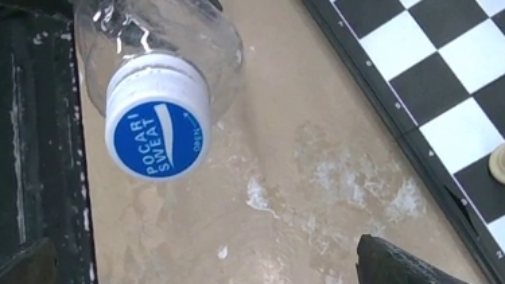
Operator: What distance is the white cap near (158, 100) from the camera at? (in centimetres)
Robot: 13.7 centimetres from the camera.
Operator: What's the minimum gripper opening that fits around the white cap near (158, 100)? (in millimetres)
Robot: Probably around 28 millimetres.
